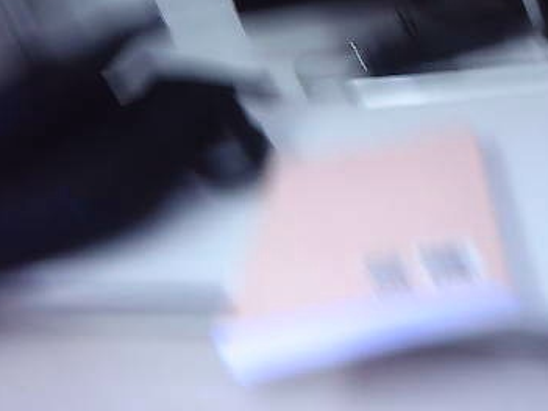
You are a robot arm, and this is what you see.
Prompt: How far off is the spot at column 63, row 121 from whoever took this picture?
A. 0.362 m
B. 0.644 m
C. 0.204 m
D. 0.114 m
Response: B.

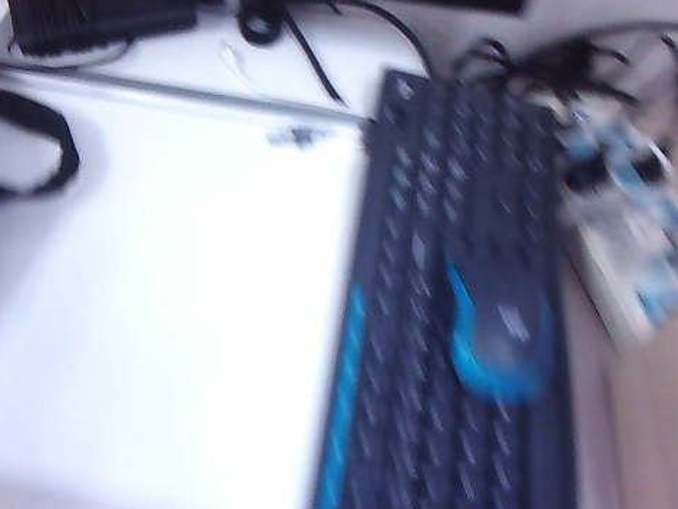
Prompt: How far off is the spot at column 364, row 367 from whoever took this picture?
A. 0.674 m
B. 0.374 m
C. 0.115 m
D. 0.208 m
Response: B.

